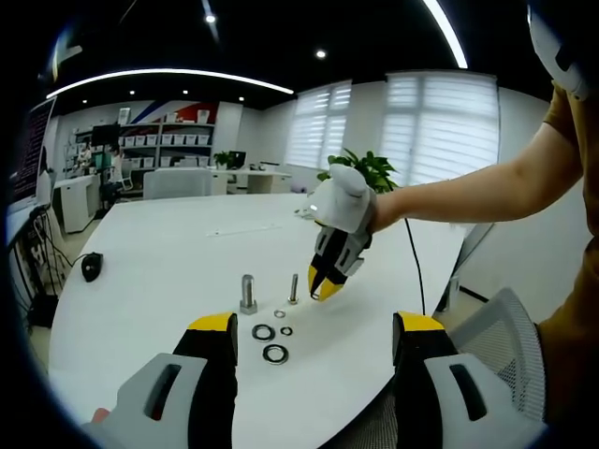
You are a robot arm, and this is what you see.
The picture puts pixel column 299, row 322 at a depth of 30.2cm.
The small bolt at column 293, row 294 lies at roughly 34.2cm from the camera.
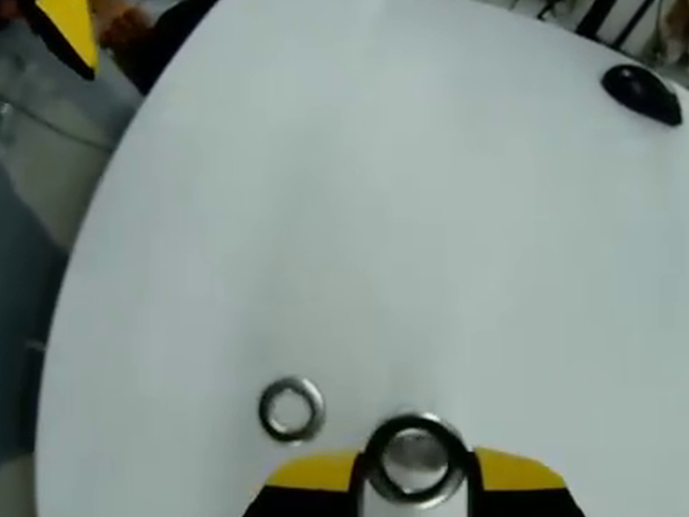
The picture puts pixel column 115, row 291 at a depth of 21.4cm.
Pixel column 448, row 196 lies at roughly 23.7cm from the camera.
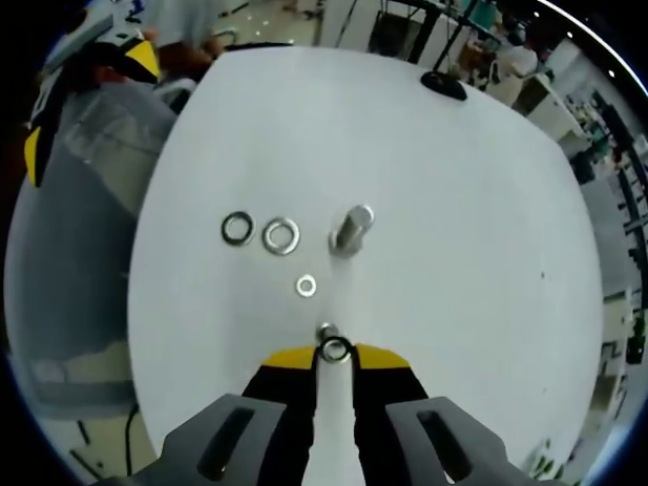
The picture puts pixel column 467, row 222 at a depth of 23.3cm.
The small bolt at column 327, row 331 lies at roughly 18.1cm from the camera.
